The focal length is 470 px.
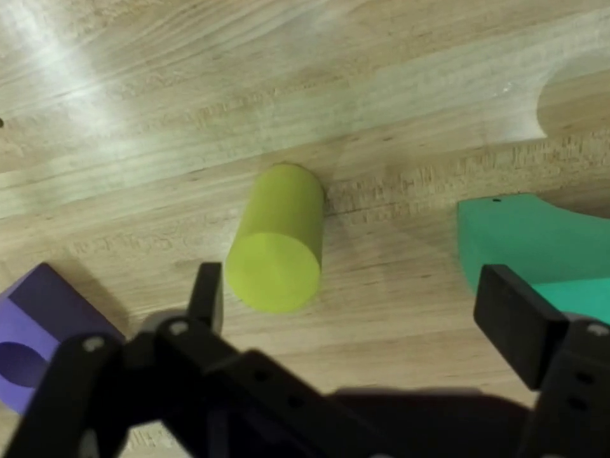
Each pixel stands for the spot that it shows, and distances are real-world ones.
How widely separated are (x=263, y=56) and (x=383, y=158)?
0.08m

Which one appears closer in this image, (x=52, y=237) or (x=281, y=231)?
(x=281, y=231)

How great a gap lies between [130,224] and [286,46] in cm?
13.2

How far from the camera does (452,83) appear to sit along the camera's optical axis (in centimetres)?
21.7

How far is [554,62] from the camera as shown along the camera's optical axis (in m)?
0.21

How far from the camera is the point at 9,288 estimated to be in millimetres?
271

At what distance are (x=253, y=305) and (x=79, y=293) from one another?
16.0 centimetres

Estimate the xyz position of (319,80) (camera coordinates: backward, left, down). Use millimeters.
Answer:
(-220, -6, -69)

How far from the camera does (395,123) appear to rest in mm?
227

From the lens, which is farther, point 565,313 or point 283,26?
point 283,26

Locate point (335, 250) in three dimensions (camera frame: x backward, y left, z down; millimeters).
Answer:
(-261, -16, 12)

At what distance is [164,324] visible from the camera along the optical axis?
11.1cm

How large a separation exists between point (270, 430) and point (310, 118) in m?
0.17

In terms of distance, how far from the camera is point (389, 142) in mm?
231

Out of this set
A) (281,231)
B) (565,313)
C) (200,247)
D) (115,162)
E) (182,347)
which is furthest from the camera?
(200,247)

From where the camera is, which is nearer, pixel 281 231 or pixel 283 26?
pixel 281 231

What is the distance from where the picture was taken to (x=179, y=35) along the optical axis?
0.700ft

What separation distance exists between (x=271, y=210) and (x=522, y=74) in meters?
0.13

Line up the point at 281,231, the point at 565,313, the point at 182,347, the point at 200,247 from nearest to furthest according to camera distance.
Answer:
the point at 182,347 < the point at 565,313 < the point at 281,231 < the point at 200,247

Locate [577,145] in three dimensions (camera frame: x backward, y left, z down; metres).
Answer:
(-0.228, -0.126, -0.038)

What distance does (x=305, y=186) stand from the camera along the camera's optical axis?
22.2cm

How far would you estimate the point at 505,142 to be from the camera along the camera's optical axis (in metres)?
0.23

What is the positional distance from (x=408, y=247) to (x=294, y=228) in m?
0.10
